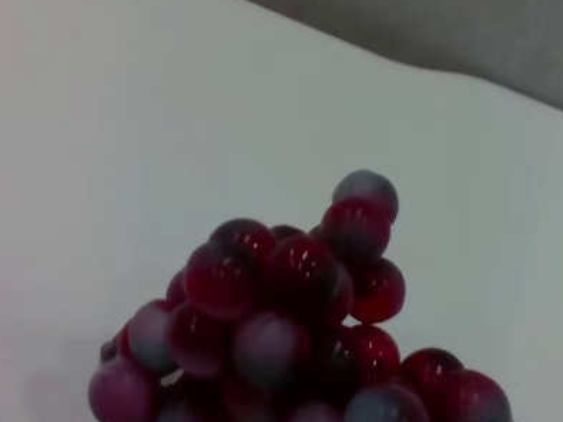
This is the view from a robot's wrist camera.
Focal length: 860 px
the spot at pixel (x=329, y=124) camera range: 42.5cm
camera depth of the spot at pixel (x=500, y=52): 50.4cm
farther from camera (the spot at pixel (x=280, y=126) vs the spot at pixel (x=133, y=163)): the spot at pixel (x=280, y=126)
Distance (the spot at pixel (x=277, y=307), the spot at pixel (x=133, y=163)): 16.1cm
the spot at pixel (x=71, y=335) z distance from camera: 27.1cm
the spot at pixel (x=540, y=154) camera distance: 45.9cm
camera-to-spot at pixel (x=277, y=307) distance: 21.3cm
